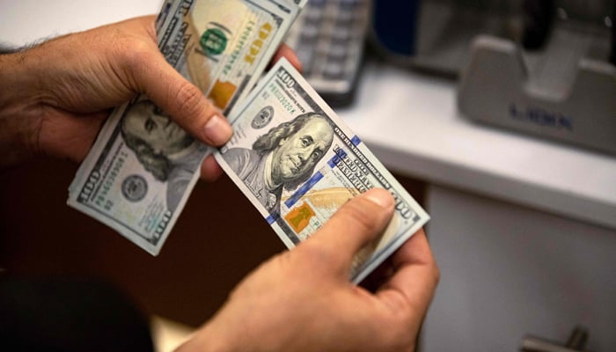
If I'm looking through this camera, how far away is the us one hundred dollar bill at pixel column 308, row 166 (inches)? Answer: 24.4 inches
